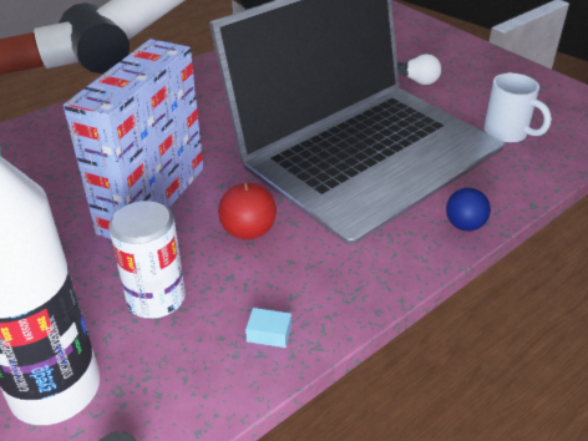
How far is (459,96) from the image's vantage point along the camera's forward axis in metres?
1.12

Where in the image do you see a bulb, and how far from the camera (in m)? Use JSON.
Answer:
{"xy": [421, 69], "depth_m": 1.116}

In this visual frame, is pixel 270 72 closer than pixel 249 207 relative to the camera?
No

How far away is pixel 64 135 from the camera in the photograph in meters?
1.03

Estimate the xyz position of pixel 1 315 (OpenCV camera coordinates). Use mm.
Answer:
(-237, 77, 553)

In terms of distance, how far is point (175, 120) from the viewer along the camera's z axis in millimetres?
851

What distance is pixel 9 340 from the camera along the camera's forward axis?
574 millimetres

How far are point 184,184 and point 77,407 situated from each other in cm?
35.3

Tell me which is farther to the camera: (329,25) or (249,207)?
(329,25)

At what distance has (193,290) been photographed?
785mm

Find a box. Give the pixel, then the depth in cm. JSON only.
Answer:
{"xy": [137, 131], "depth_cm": 77.6}

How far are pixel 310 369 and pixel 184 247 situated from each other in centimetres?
24.2

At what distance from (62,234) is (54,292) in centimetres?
30.5

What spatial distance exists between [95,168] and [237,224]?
178mm

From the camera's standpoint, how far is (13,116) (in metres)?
2.66

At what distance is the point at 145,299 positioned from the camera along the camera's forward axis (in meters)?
0.73

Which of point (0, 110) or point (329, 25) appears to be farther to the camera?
point (0, 110)

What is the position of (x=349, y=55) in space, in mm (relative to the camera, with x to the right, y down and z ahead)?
(87, -259, 1023)

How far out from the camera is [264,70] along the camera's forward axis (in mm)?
930

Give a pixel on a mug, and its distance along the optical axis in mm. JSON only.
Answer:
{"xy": [513, 109], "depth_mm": 977}

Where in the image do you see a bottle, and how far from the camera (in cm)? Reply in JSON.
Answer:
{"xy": [11, 277], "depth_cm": 53.1}
